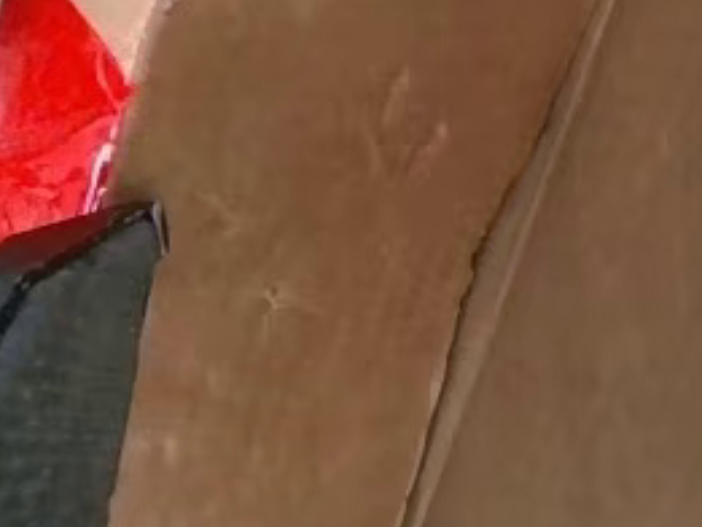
Depth comparison of pixel (x=474, y=321) and pixel (x=55, y=68): the farther is pixel (x=474, y=321).
Seen from the camera, pixel (x=275, y=431) lies at a depth of 12.5 centimeters.
Seen from the camera, pixel (x=625, y=323) lies at a depth of 10.9 centimeters.
The 3D distance between pixel (x=474, y=321) and pixel (x=638, y=165) comes to 3.2 centimeters.
Pixel (x=12, y=52) and pixel (x=275, y=431) sit about 5.2 centimeters from each other.
The distance from the camera to pixel (x=638, y=165) comes out to 11.1 centimeters.
Measured from the camera, pixel (x=12, y=52) is 12.1 centimeters away.
